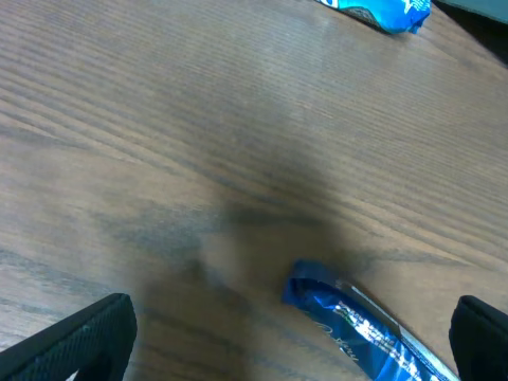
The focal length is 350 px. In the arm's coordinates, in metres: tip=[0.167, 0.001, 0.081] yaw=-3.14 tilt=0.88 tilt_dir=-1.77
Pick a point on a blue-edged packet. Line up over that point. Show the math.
Blue-edged packet: at (376, 342)
Spot straight below the gripper: (243, 323)
Gap right in the picture ~ 0.069 m
Gap up in the picture ~ -0.008 m
Picture right, in the arm's axes = (cos(yaw), sin(yaw)) = (cos(-3.14), sin(-3.14)) = (-1.000, -0.002)
Picture up, in the arm's axes = (-sin(yaw), cos(yaw)) = (0.002, -1.000)
Move = gap right * picture right + gap up * picture up = 0.069 * (-1.000, -0.002) + (-0.008) * (0.002, -1.000) = (-0.069, 0.008) m
New position = tip + move = (0.167, 0.001) + (-0.069, 0.008) = (0.098, 0.009) m
Distance to move = sqrt((-0.069)**2 + 0.008**2) = 0.069 m
Lined up before moving (within 0.02 m)? 0.069 >= 0.02, so no
